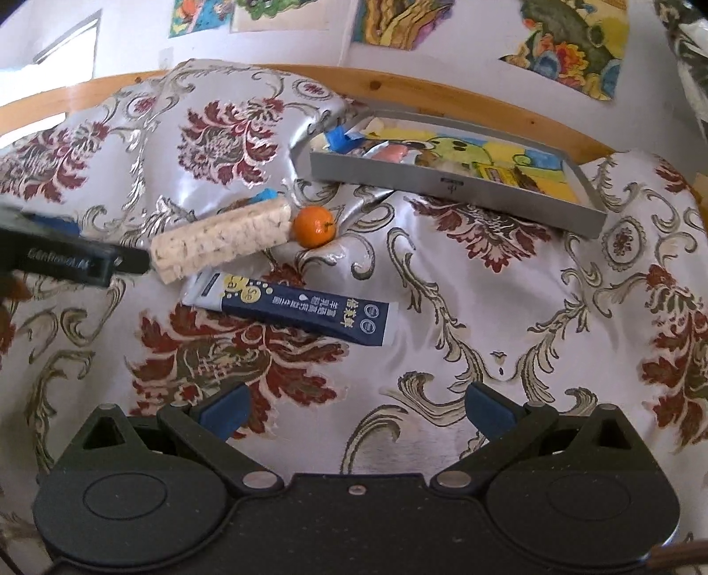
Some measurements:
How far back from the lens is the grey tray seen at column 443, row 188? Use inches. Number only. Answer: 13.1
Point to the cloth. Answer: column 487, row 310
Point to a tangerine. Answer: column 314, row 227
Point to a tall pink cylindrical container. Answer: Tall pink cylindrical container not visible
